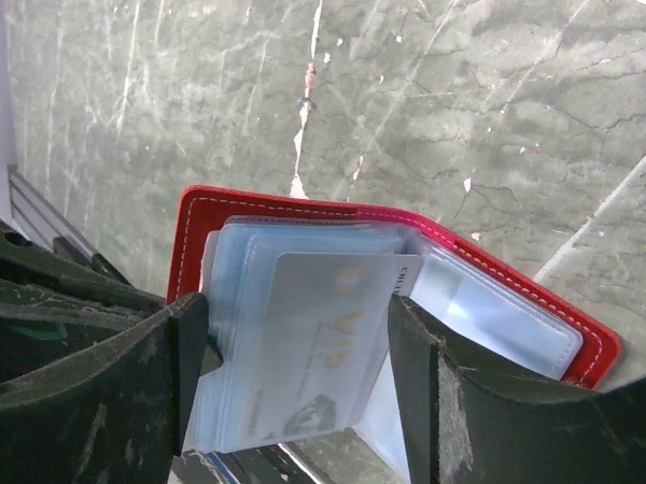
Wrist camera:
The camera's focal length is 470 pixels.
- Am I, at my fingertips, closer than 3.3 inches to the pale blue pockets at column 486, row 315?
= Yes.
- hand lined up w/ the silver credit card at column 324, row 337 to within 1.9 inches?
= Yes.
